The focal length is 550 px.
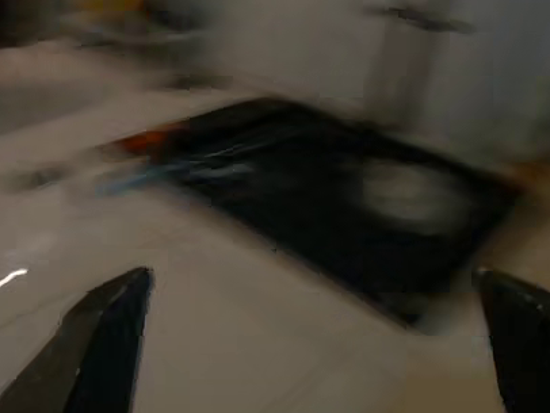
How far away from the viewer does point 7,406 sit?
0.068 meters

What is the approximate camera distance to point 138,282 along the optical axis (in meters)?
0.100

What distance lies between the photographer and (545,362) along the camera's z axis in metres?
0.083

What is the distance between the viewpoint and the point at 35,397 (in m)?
0.069

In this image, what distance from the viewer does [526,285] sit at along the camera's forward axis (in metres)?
0.101

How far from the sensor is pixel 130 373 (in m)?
0.091

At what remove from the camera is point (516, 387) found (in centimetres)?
9.1

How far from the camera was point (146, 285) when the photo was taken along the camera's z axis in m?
0.104
